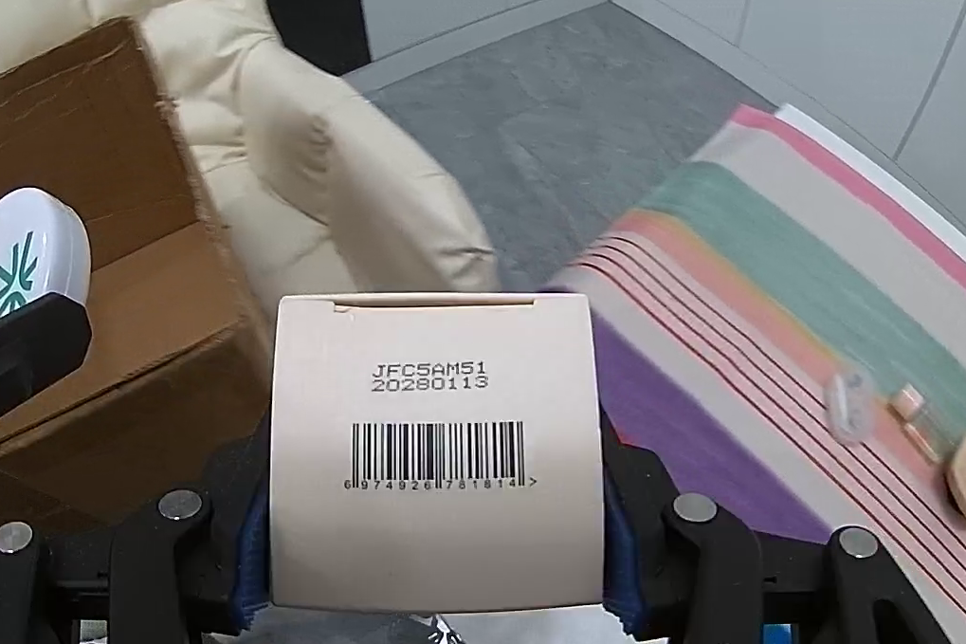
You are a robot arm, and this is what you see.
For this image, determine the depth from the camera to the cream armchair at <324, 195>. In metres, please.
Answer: ~0.465 metres
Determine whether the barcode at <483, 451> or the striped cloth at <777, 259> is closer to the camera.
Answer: the barcode
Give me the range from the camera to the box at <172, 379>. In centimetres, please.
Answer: ~18.8 centimetres
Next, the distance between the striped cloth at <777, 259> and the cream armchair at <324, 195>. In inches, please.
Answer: ~14.3 inches
